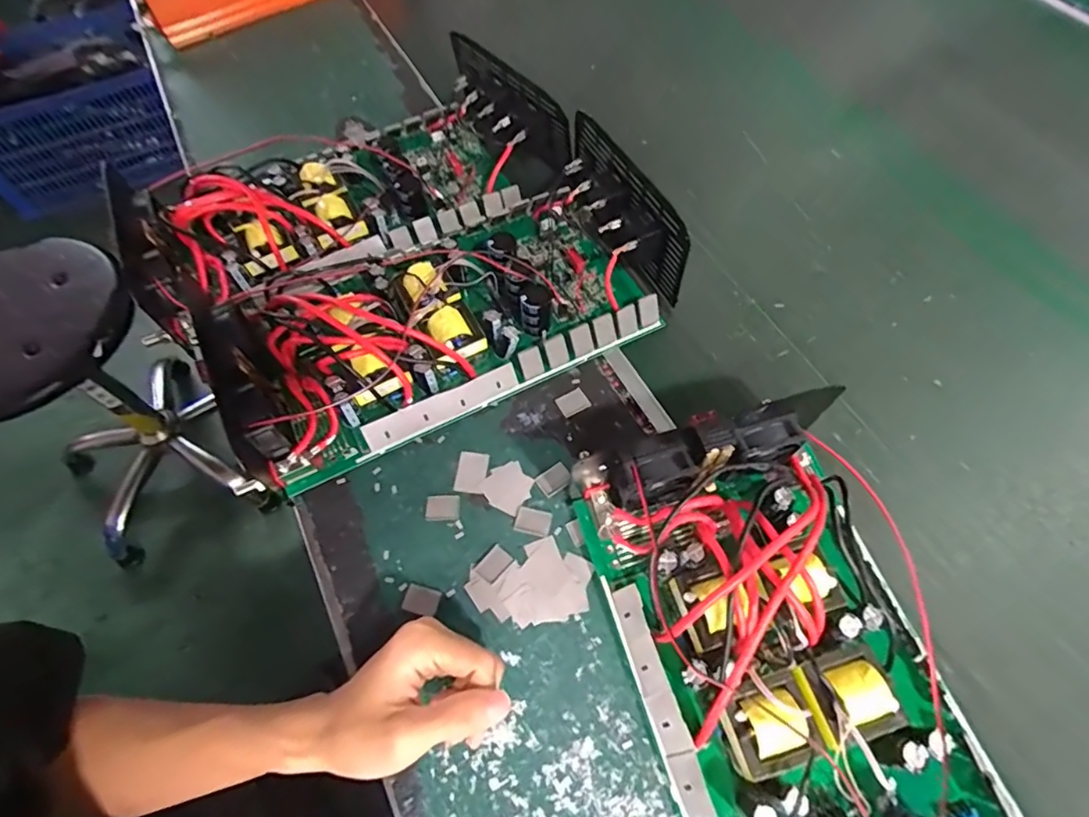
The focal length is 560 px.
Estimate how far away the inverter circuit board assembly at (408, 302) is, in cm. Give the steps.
Opposite edges: (219, 413), (668, 203)
Physical span ≈ 41.4 cm
Apparent span = √((668 - 219)² + (413 - 203)²) = 496 px
Depth = focal length × physical span / apparent span = 560 × 41.4 / 496 = 46.7 cm
